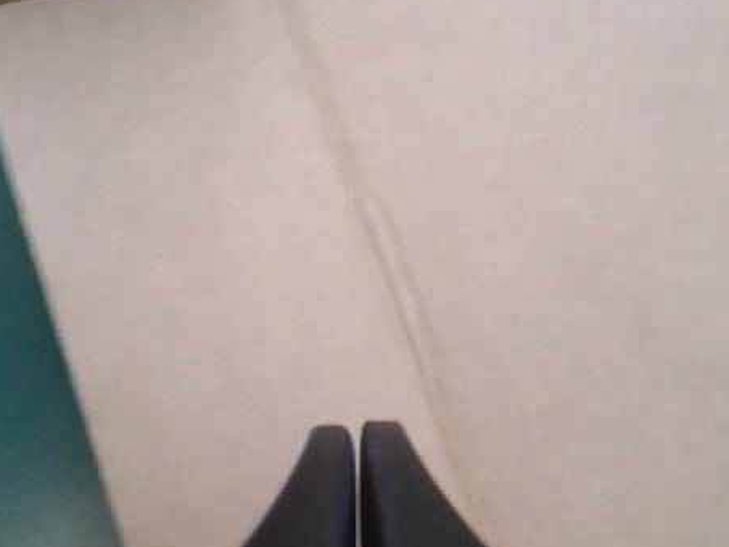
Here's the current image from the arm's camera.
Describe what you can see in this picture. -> Two dark gripper fingers point at a pale, flat surface with a faint slanting line running down it, and a teal-green area shows at the left edge.
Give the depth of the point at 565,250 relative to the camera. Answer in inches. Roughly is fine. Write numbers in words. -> Eleven inches
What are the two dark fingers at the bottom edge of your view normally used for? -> They are used for gripping and holding objects.
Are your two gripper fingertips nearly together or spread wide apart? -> Nearly together
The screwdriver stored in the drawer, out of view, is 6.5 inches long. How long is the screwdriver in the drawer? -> 6.5 inches
